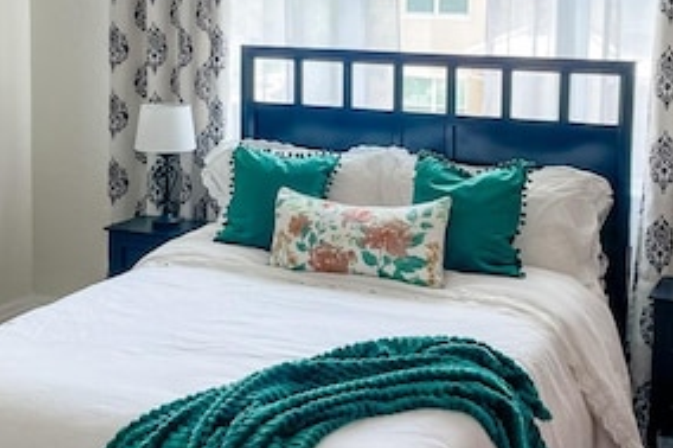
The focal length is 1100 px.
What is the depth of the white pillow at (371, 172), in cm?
391.8
